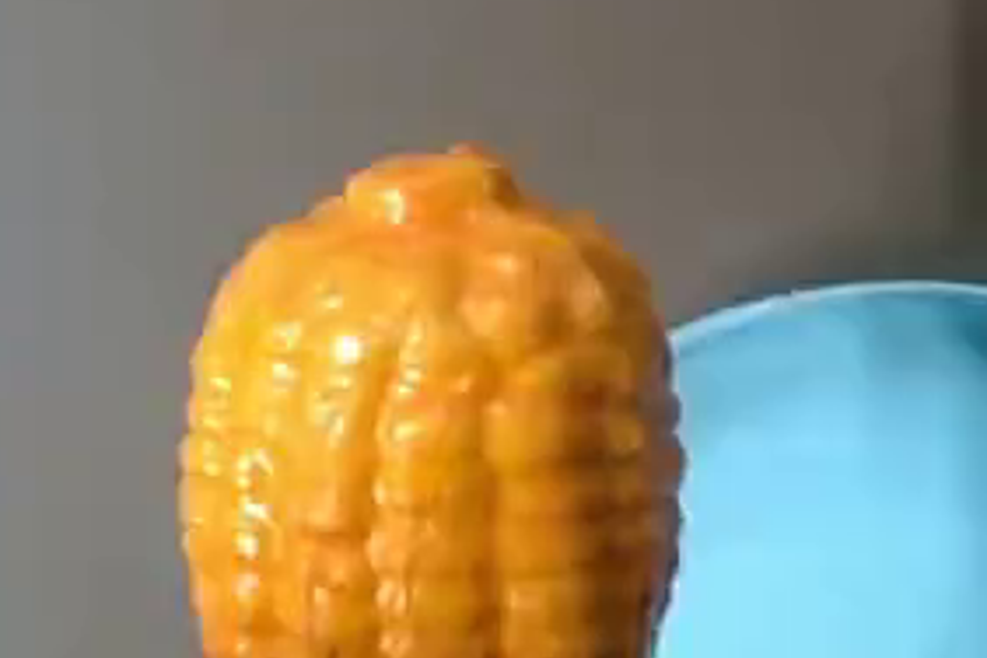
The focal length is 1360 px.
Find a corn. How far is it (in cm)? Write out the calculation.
Position in the image: (435, 453)
Edges: (204, 635), (652, 635)
Size in pixels = 652 - 204 = 448 px
Physical size: about 3.8 cm
Depth = focal length * physical size / size in pixels = 1360 * 3.8 / 448 = 11.5 cm
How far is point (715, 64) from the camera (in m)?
0.234
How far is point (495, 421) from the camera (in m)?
0.109
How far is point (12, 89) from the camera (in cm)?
24.2
